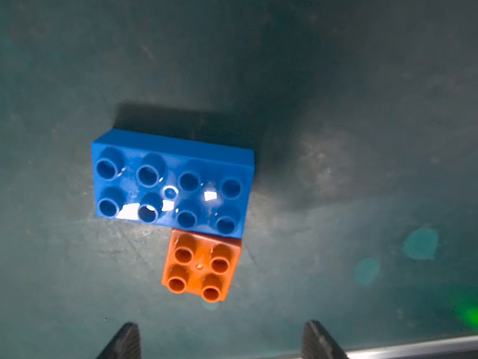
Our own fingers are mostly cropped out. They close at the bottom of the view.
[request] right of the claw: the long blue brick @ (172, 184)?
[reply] no
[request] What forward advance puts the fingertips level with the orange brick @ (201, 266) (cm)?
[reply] 3.6 centimetres
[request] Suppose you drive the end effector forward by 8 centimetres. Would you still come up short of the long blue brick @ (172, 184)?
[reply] no
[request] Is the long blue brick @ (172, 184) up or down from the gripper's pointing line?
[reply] up
